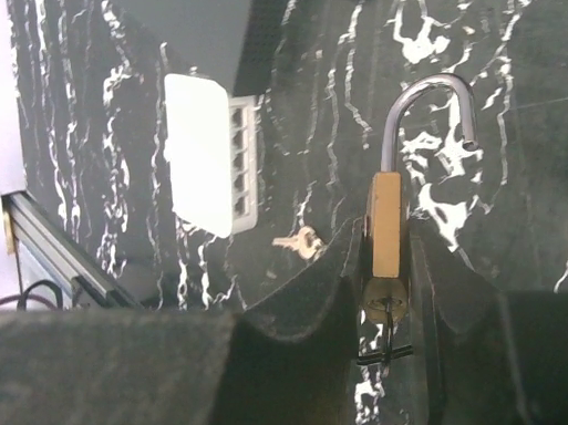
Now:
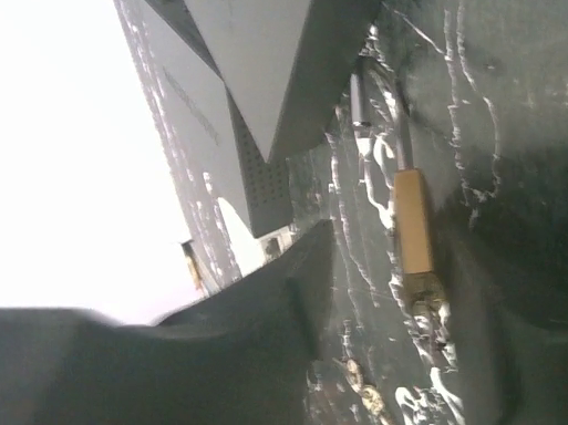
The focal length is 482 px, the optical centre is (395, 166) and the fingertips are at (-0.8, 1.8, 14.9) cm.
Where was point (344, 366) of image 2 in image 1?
[295, 238]
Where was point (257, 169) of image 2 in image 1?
[259, 23]
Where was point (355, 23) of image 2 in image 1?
out of view
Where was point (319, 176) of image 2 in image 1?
[330, 31]
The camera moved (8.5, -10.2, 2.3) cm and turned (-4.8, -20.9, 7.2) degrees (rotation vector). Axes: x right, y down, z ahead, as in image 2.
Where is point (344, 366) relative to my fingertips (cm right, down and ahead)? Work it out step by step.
Same point in image 1: (295, 238)
Lens distortion: small
Without the rotation = (295, 238) rotated by (4.8, 20.9, -7.2) degrees = (480, 197)
Parallax in y = 197 - 366 = -169 px
Pixels from centre = 197 - 166 = 31 px
Depth = (focal length * move down - pixels from centre * move ahead) / parallax = (482 * (-10.2) - 31 * 2.3) / (-169) = (-4916.4 - 71.3) / (-169) = -4987.7 / (-169) = 29.5 cm
Right of the camera = (x - centre x) * depth / focal length = (344 - 395) * 29.5 / 482 = -3.1 cm
Down from the camera = (y - centre y) * depth / focal length = (366 - 166) * 29.5 / 482 = 12.2 cm
Offset = (right, down, depth) - fingertips = (-3.1, 12.2, 29.5) - (-0.8, 1.8, 14.9) = (-2.3, 10.4, 14.6) cm
Is that point where the fingertips would close? no
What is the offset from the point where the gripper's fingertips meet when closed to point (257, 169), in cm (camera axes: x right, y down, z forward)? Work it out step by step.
Same point in image 1: (259, 23)
Lens distortion: small
Without the rotation = (259, 23) rotated by (4.8, 20.9, -7.2) degrees = (418, -8)
Parallax in y = -8 - 169 = -177 px
Pixels from centre = -8 - 166 = -174 px
Depth = (focal length * move down - pixels from centre * move ahead) / parallax = (482 * (-10.2) - (-174) * 2.3) / (-177) = (-4916.4 - (-400.2)) / (-177) = -4516.2 / (-177) = 25.5 cm
Right of the camera = (x - centre x) * depth / focal length = (257 - 395) * 25.5 / 482 = -7.3 cm
Down from the camera = (y - centre y) * depth / focal length = (169 - 166) * 25.5 / 482 = 0.2 cm
Offset = (right, down, depth) - fingertips = (-7.3, 0.2, 25.5) - (-0.8, 1.8, 14.9) = (-6.5, -1.6, 10.6) cm
Is that point where the fingertips would close? no
